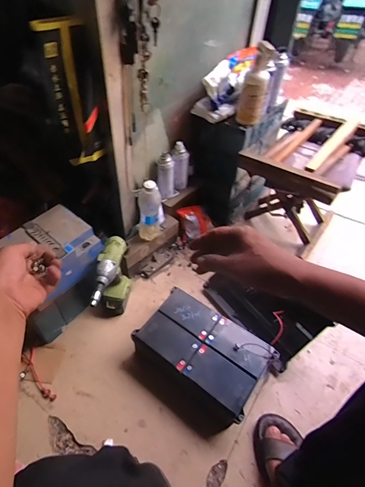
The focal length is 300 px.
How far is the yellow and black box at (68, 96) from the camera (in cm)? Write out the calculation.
Opposite edges: (54, 17), (98, 160)
True size parallel to the image plane ≈ 34.0 cm
Size in pixels = √((98 − 54)² + (160 − 17)²) = 150 px
Distance from the camera = focal length × true size ÷ size in pixels = 300 × 34.0 ÷ 150 = 68.0 cm
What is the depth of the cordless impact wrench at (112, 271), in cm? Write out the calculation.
Opposite edges: (119, 236), (107, 311)
True size parallel to the image plane ≈ 21.6 cm
Size in pixels = √((119 − 107)² + (311 − 236)²) = 76 px
Distance from the camera = focal length × true size ÷ size in pixels = 300 × 21.6 ÷ 76 = 85.3 cm
